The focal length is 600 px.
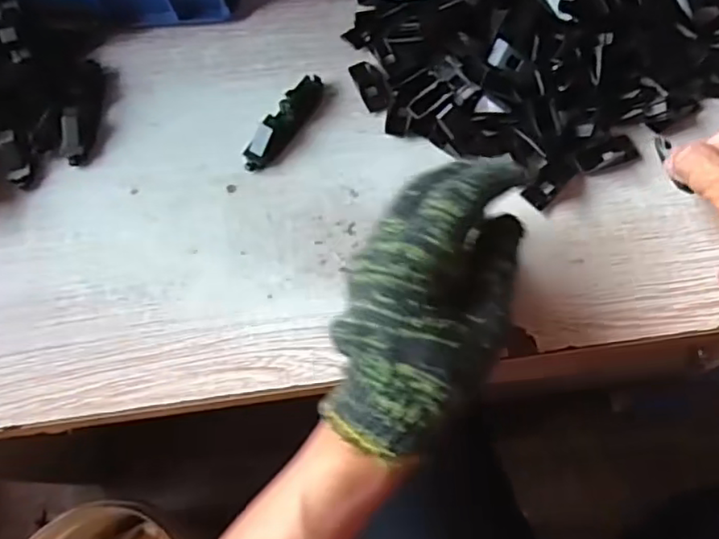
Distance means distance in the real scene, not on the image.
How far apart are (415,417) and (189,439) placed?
1.153m

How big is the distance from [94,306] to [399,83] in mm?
249

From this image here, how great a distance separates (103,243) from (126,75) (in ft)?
0.438

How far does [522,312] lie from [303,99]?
21.1 centimetres

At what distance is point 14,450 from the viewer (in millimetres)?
1069

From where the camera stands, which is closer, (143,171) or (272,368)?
(272,368)

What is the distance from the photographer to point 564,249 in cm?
37.6

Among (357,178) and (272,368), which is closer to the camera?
(272,368)

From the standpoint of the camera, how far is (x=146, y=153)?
43.2 centimetres

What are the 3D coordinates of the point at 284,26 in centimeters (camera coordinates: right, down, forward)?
(-5.6, -18.5, 46.0)

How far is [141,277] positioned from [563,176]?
0.927ft

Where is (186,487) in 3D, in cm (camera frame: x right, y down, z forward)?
(-36.0, 45.8, 131.8)

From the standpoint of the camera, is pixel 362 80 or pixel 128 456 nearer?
pixel 362 80

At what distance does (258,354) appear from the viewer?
14.67 inches

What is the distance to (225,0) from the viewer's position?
45.0cm

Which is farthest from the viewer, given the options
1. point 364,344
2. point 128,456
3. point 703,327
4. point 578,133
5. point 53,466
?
point 128,456

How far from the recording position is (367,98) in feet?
1.396

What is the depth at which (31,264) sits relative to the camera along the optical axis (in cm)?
41.0

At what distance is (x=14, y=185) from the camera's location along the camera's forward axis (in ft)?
1.397

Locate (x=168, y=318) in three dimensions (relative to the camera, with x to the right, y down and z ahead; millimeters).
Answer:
(-118, 30, 388)

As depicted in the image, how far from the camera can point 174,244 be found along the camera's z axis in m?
0.403

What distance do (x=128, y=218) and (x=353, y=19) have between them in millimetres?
214

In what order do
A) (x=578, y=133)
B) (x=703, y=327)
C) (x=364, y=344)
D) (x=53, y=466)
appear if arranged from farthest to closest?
(x=53, y=466), (x=578, y=133), (x=703, y=327), (x=364, y=344)
